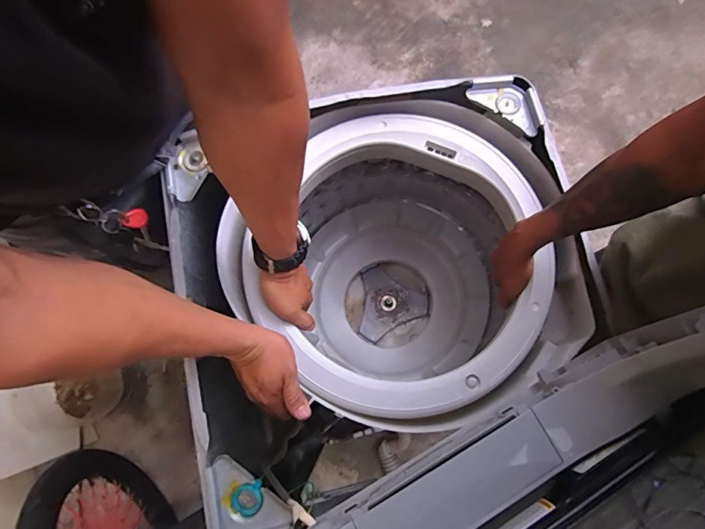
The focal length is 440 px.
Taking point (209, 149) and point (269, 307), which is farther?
point (269, 307)

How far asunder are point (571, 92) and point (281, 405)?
5.145 feet

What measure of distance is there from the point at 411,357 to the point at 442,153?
1.756 ft

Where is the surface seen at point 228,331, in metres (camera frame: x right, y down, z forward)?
(-0.134, 0.073, 0.490)

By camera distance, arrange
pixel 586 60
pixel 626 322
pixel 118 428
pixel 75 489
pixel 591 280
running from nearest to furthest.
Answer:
1. pixel 626 322
2. pixel 591 280
3. pixel 75 489
4. pixel 118 428
5. pixel 586 60

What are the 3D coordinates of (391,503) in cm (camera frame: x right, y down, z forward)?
(3.5, 20.6, 37.4)

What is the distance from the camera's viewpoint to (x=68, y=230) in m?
0.544

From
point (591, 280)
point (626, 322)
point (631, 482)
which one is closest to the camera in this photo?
point (631, 482)

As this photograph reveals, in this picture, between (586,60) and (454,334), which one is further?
(586,60)

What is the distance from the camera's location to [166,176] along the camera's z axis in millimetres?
595

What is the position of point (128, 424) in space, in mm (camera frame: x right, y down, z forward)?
(-628, 450, 1290)

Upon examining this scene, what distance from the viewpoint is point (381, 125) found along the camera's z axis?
0.653m

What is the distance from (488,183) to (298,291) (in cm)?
31.5

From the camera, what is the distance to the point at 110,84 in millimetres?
275

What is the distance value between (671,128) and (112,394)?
1.195 metres

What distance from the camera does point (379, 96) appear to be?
2.053ft

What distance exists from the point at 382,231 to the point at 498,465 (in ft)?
2.438

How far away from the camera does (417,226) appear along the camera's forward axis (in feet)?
3.352

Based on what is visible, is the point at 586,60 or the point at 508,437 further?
the point at 586,60

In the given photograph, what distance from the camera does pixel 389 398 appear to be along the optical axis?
56.0 cm

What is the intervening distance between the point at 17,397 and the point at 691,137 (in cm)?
131.0

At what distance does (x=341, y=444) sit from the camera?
1252 millimetres

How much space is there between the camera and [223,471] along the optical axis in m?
0.521
